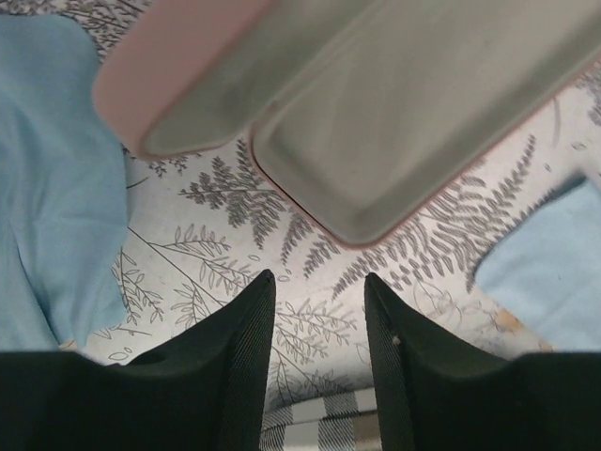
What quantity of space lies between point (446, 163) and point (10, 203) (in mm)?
171

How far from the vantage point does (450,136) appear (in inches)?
6.27

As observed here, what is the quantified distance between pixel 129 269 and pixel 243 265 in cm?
4.9

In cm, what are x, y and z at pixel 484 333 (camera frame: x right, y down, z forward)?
(9.7, 5.7, 20.6)

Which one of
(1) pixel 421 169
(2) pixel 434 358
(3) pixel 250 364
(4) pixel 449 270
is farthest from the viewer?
(4) pixel 449 270

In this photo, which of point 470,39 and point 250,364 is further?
point 470,39

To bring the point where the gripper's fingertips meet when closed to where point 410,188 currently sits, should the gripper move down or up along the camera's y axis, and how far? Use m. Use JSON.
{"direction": "up", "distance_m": 0.036}

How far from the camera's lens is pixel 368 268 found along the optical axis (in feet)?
0.605

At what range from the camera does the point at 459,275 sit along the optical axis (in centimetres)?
18.9

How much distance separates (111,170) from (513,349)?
0.703 feet

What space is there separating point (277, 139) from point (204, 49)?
3.60 inches

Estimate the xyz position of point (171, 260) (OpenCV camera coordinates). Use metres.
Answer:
(-0.055, 0.015, 0.178)

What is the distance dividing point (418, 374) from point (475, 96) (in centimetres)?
12.5

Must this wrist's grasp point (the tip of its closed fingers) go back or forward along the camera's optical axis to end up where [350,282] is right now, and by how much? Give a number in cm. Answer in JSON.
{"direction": "forward", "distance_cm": 3.8}

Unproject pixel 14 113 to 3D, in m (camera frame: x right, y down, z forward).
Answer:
(-0.098, -0.039, 0.145)

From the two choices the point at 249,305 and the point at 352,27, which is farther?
the point at 352,27

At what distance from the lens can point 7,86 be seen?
140 millimetres

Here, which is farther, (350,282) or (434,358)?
(350,282)

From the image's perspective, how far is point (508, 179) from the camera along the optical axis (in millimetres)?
169

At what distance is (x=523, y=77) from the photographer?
150mm

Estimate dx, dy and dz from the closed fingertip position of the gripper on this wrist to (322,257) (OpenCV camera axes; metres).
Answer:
(0.002, -0.006, 0.032)

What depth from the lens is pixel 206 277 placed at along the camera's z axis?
182mm

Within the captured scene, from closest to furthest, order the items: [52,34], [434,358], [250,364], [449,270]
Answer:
[434,358], [250,364], [52,34], [449,270]

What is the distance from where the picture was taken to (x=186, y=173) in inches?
6.34

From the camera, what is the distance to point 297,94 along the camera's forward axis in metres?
0.150

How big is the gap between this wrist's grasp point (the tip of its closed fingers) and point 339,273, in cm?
3.8
